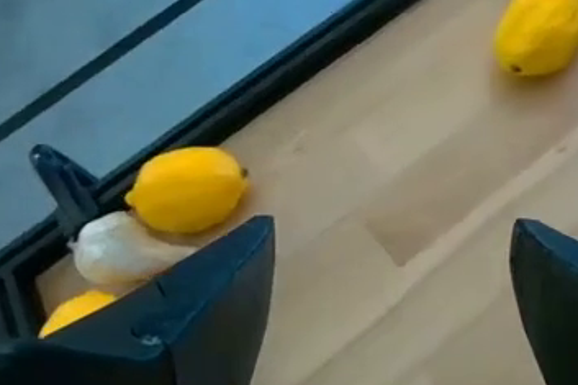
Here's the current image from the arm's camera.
Determine if the yellow oval lemon near (549, 17) is positioned left of the end effector. True or false? -> False.
Is the yellow oval lemon near (549, 17) beyond where the jaws end up after a 30 cm advance along their pointing direction? True or false? -> False.
